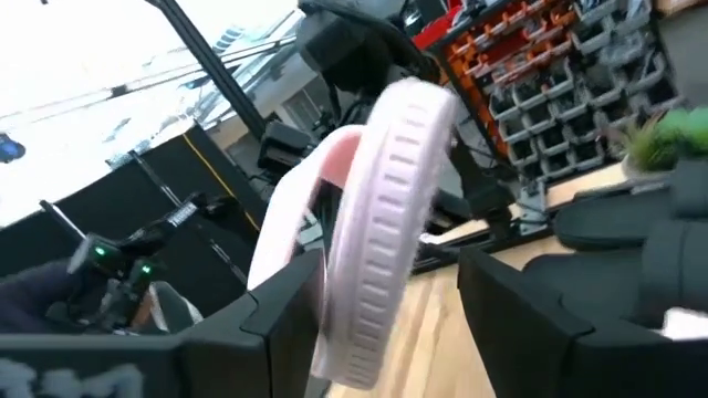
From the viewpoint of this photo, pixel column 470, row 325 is 9.7 cm away.
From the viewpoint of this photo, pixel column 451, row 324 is 67.8 cm away.
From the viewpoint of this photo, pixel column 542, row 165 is 222.2 cm away.
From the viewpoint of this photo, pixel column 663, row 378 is 4.3 cm away.
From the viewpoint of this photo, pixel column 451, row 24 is 214.2 cm away.
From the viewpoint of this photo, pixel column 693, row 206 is 30.5 cm away.
